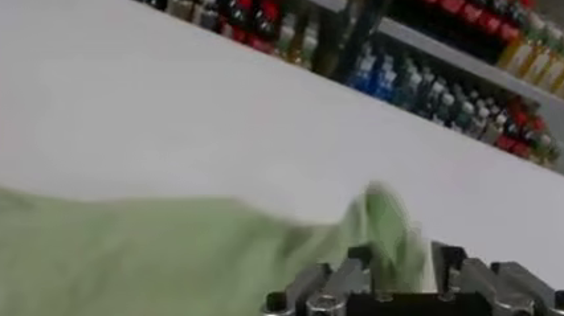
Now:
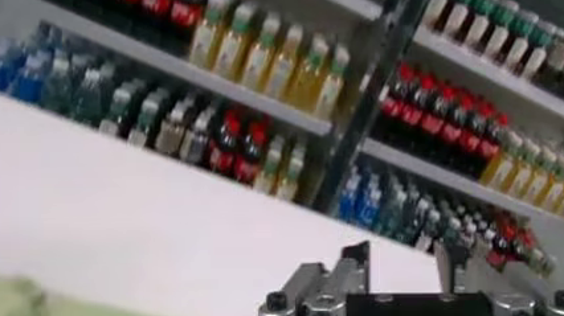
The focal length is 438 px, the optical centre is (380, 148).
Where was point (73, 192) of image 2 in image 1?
[107, 57]
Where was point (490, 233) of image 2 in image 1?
[501, 118]
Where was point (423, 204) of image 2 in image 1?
[437, 87]
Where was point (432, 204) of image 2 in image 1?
[445, 87]
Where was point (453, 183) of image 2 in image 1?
[469, 66]
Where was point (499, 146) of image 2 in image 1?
[520, 29]
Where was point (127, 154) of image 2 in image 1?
[152, 20]
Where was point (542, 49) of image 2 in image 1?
out of view
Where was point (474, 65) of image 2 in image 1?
out of view
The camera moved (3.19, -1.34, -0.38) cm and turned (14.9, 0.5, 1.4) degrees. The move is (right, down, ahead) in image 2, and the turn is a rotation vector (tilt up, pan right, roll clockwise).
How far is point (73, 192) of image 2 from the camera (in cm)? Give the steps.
Same point in image 1: (107, 57)
Lens distortion: small
Corrected for the turn = (107, 57) rotated by (-14.9, -0.5, -1.4) degrees = (106, 179)
Disparity in x = 106 - 73 = 33 px
Pixels from centre = 106 - 380 = -274 px
Depth = (focal length * move right - pixels from centre * move ahead) / disparity = (438 * 3.19 - (-274) * (-0.38)) / 33 = (1397.22 - 104.12) / 33 = 1293.1 / 33 = 39.2 cm
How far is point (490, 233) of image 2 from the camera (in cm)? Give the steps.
Same point in image 1: (501, 118)
Lens distortion: small
Corrected for the turn = (501, 118) rotated by (-14.9, -0.5, -1.4) degrees = (499, 230)
Disparity in x = 499 - 490 = 9 px, too small to triangulate
Depth by eye ≈ 149.5 cm
